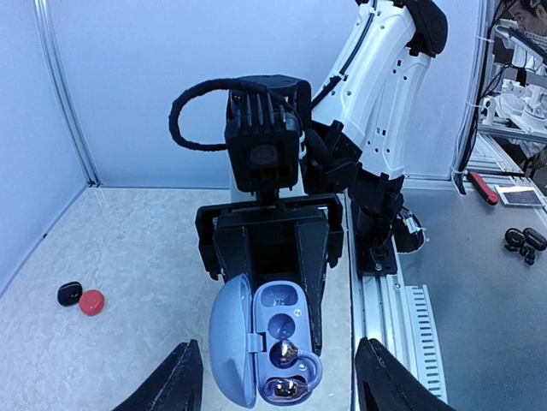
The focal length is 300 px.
* **point column 315, row 69 camera range:** 22.8 inches
* **point column 461, row 259 camera range:** 18.9 inches
* **point column 501, row 317 camera range:** 14.7 inches
